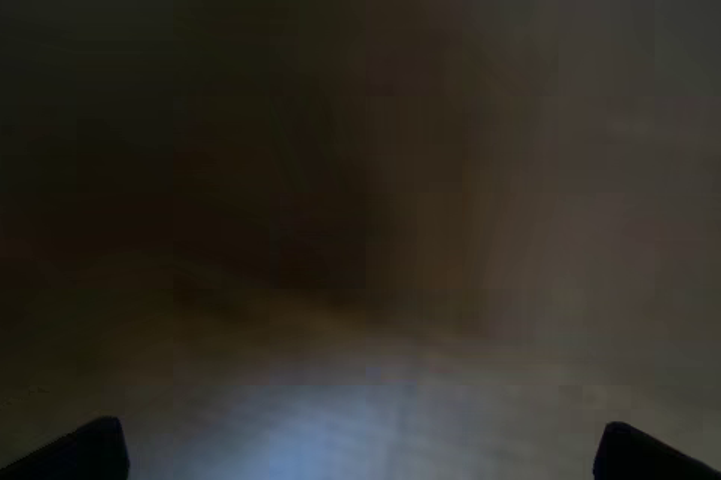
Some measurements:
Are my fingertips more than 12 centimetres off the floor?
nope
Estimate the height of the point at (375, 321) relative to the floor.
0.0 centimetres
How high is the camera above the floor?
18.3 centimetres
